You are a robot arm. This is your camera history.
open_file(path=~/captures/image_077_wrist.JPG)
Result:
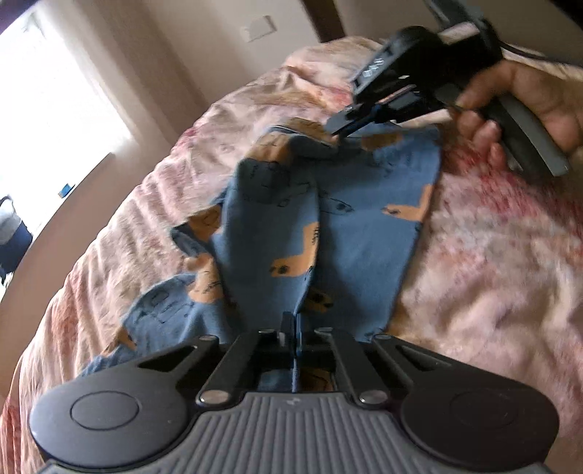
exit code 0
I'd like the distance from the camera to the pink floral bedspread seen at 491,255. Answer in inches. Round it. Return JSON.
{"estimate_in": 6}
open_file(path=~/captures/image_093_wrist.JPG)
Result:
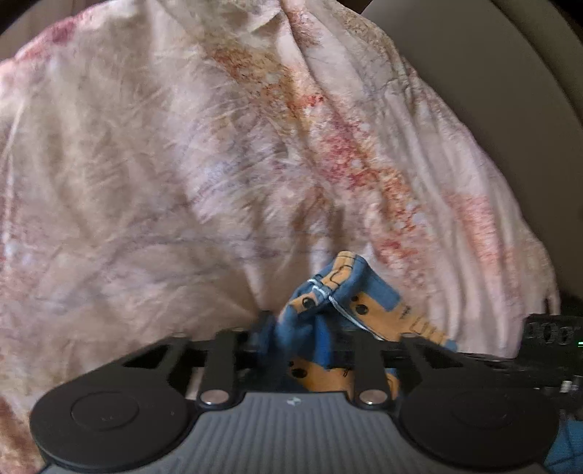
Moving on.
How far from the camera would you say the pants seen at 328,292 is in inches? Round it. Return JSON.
{"estimate_in": 6}
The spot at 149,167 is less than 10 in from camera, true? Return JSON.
{"estimate": true}
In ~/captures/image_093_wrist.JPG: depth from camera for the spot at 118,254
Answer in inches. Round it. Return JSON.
{"estimate_in": 5}
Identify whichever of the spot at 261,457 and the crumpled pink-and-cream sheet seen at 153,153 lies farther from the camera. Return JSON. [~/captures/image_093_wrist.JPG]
{"estimate": "crumpled pink-and-cream sheet seen at 153,153"}
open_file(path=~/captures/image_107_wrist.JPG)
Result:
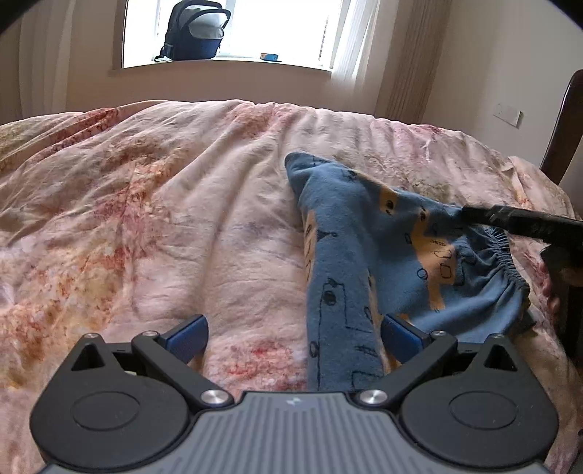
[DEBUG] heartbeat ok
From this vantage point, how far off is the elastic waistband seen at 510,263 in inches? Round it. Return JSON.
{"estimate_in": 7}
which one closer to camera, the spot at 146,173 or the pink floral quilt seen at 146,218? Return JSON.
{"estimate": "pink floral quilt seen at 146,218"}
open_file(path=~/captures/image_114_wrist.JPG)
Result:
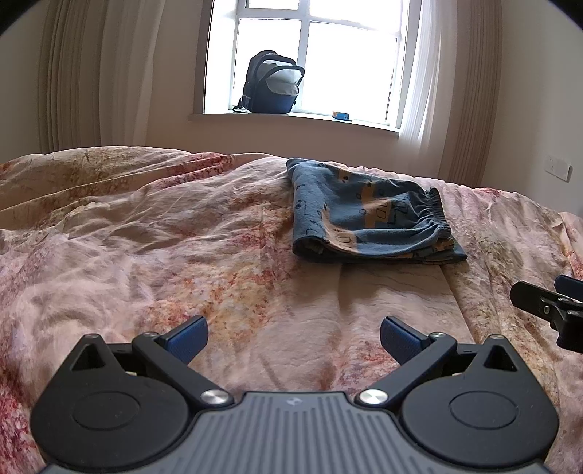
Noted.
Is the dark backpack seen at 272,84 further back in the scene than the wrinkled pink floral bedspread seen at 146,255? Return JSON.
{"estimate": true}
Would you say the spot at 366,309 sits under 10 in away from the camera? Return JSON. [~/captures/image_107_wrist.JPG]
{"estimate": true}
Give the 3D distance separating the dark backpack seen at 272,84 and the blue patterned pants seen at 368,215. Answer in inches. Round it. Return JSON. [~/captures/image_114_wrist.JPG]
{"estimate_in": 61}
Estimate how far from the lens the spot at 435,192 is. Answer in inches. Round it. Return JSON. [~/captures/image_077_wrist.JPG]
{"estimate_in": 8}
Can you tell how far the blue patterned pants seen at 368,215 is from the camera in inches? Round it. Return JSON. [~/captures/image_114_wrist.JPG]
{"estimate_in": 13}
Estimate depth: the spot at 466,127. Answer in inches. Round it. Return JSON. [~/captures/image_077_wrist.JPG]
{"estimate_in": 6}
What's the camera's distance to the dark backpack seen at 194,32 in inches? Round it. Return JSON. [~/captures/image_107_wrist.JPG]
{"estimate_in": 43}
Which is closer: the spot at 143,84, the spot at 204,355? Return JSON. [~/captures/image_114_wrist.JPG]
{"estimate": "spot at 204,355"}
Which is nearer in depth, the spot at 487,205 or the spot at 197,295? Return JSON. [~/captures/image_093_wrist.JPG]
{"estimate": "spot at 197,295"}
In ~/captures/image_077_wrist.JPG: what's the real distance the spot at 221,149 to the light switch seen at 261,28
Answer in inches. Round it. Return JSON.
{"estimate_in": 40}
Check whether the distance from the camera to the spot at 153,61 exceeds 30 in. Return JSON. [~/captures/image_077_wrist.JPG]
{"estimate": true}
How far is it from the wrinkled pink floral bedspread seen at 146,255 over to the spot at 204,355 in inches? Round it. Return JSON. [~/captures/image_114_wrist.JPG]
{"estimate_in": 6}
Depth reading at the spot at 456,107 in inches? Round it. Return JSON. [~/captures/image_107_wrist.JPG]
{"estimate_in": 47}
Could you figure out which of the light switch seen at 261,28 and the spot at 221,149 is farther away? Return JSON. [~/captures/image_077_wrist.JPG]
{"estimate": "light switch seen at 261,28"}
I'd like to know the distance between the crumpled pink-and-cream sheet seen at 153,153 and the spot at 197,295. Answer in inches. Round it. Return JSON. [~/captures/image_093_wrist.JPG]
{"estimate_in": 4}
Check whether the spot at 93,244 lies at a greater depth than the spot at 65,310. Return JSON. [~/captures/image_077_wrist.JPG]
{"estimate": true}
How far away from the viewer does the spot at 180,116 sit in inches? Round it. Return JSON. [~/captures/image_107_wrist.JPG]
{"estimate_in": 13}
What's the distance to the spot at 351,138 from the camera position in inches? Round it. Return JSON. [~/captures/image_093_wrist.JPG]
{"estimate_in": 9}
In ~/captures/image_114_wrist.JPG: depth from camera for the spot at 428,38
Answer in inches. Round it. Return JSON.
{"estimate_in": 44}
